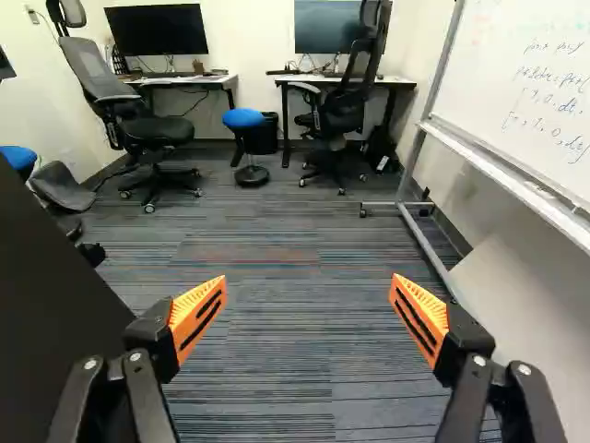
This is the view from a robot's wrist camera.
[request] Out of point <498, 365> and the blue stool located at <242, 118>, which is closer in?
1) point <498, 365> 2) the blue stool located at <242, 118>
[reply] 1)
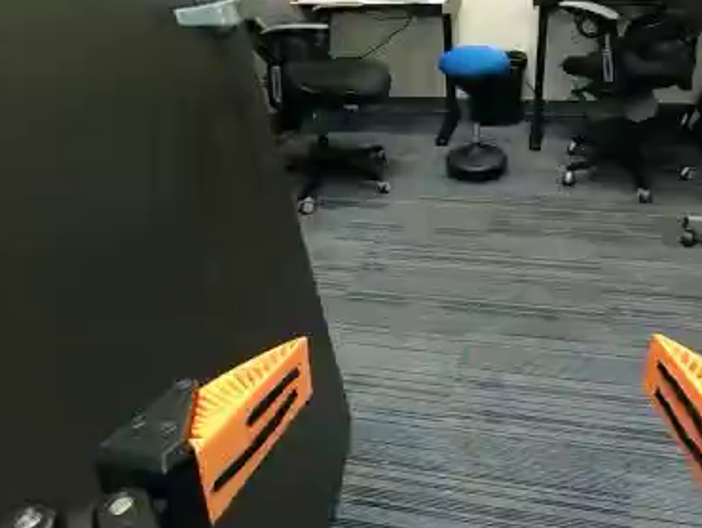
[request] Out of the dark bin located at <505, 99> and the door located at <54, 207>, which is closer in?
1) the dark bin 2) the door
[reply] 2)
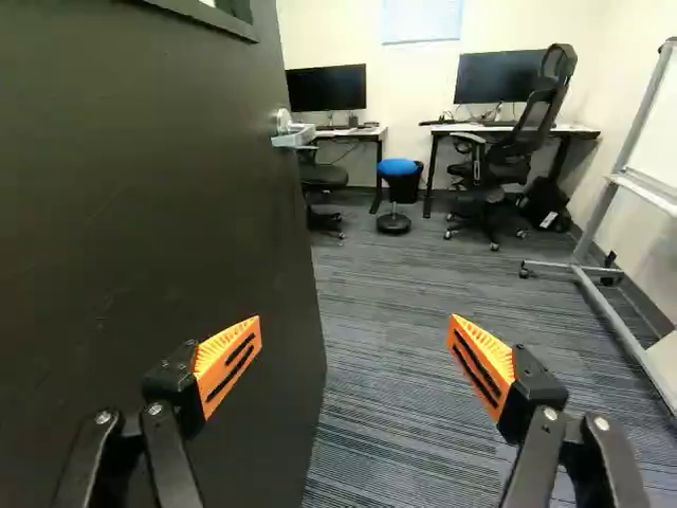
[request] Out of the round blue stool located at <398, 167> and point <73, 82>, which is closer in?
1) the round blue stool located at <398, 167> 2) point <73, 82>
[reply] 2)
